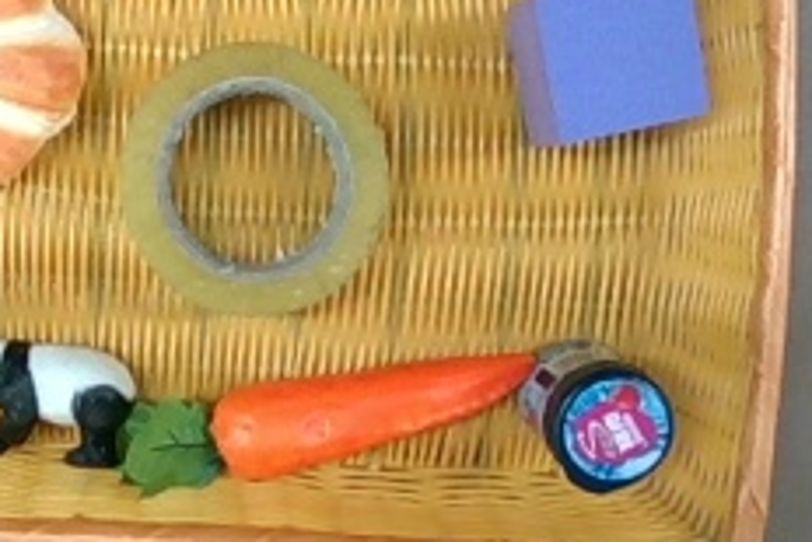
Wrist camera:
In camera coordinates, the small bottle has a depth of 52.3 centimetres.
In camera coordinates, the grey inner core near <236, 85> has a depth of 55.6 centimetres.
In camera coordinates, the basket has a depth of 60.1 centimetres.
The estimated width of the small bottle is 4.6 centimetres.
